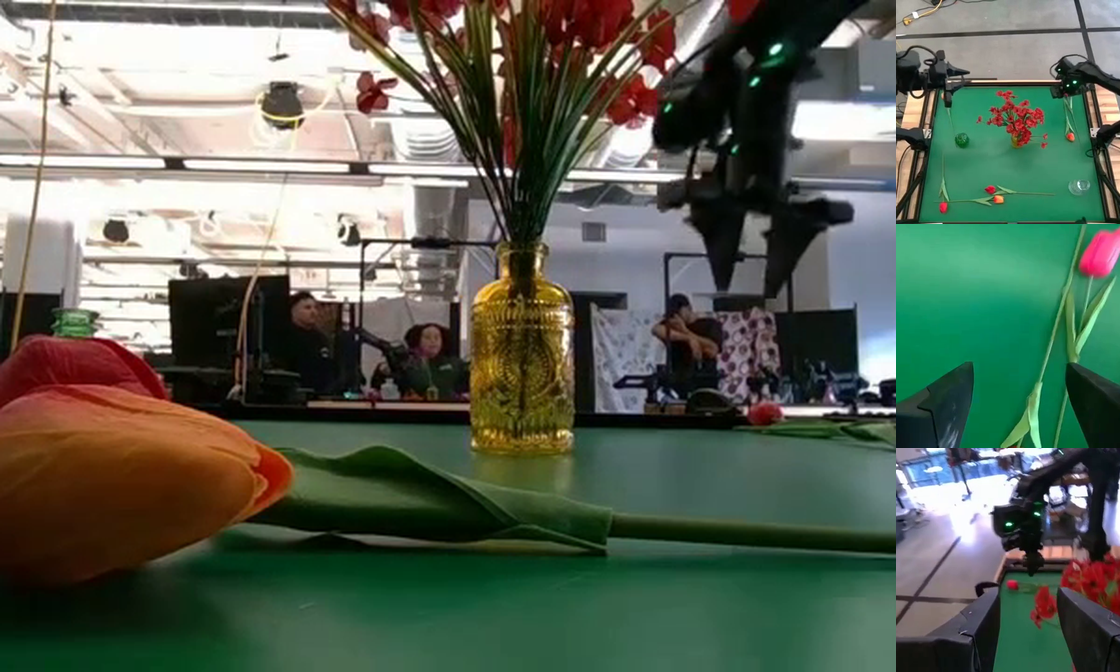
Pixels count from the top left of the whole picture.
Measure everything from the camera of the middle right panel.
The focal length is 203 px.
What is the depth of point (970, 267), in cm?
23.1
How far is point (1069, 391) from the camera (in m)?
0.102
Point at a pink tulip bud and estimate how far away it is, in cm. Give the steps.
Position in the image: (1103, 251)
Edge pixels: (1089, 243), (1117, 257)
Size in the image = √((1117 - 1089)² + (257 - 243)²) = 31 px
Real size ≈ 3.1 cm
Depth = focal length × real size / size in the image = 203 × 3.1 / 31 = 20.3 cm
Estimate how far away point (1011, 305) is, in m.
0.237
